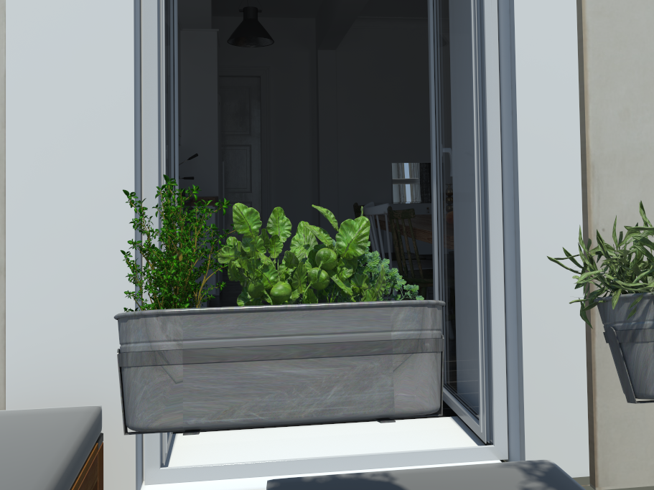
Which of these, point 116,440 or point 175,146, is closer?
point 116,440

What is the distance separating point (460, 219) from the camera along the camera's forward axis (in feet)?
40.1

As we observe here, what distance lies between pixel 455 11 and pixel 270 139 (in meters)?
6.37

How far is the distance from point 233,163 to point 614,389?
6322 mm

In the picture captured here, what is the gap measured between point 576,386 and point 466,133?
36.4 ft

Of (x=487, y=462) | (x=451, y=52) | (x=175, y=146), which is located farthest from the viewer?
(x=451, y=52)

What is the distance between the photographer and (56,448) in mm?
1458

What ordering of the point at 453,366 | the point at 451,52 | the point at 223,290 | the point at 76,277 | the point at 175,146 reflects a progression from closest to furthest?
the point at 76,277 < the point at 175,146 < the point at 223,290 < the point at 453,366 < the point at 451,52

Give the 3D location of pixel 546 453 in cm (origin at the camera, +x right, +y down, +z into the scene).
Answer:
(70, 66, 214)

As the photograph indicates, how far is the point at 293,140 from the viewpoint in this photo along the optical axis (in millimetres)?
7876

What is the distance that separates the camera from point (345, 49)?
7866 millimetres

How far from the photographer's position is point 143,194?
6.55ft

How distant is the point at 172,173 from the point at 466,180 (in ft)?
38.0

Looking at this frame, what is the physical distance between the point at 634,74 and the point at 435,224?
3.36 ft

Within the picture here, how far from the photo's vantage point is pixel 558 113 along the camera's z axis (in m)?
2.05

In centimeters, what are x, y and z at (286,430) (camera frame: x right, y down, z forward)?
(-15, 70, 251)

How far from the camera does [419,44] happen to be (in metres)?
7.99

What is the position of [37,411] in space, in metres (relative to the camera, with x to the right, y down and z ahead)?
(-0.75, 0.43, 1.69)

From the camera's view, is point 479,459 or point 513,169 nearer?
point 513,169

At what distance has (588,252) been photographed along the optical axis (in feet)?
3.49

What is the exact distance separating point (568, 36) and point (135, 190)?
1.48 m

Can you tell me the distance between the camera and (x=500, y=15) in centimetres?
211

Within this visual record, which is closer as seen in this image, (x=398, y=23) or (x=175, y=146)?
(x=175, y=146)
